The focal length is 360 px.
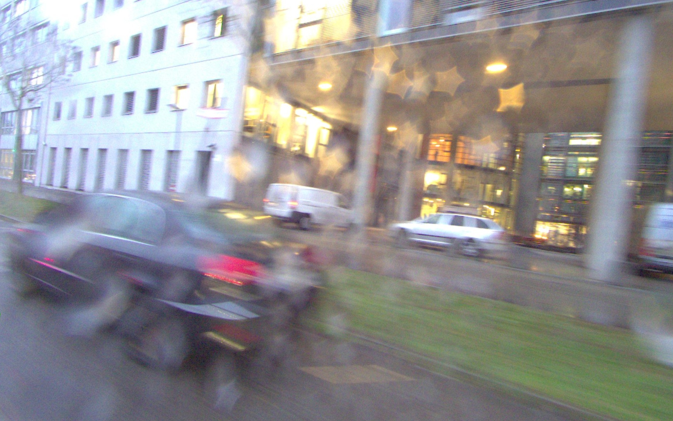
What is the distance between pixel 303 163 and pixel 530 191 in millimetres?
29269

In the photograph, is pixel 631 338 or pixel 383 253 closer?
pixel 631 338

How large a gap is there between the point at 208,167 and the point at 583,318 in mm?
17728

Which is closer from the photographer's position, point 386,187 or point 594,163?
point 594,163

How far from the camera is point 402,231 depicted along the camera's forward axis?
12607mm

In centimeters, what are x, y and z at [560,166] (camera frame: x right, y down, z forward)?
(2440, -459, 3933)

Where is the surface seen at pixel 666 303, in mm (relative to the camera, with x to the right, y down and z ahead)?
(6953, 1875, 7505)

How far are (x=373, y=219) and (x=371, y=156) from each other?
18076mm

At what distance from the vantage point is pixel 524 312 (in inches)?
206

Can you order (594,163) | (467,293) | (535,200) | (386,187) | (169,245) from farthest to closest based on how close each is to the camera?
(535,200)
(386,187)
(594,163)
(467,293)
(169,245)

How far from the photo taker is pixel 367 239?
15.0 meters

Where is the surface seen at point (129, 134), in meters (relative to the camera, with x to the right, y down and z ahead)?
(-12.83, -4.52, 22.57)

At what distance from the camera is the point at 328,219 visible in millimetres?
17036

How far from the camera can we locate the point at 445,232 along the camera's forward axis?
42.9 feet

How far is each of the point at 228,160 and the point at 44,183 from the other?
21943 mm

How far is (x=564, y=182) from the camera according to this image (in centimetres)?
3912

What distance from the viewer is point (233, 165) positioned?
57.1 ft

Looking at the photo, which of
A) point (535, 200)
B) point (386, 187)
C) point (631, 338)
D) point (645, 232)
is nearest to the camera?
point (631, 338)

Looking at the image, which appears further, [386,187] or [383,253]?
[386,187]

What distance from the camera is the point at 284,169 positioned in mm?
21960

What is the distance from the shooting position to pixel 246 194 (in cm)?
1952

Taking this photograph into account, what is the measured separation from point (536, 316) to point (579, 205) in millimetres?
25210

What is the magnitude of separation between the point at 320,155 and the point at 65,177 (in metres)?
19.9
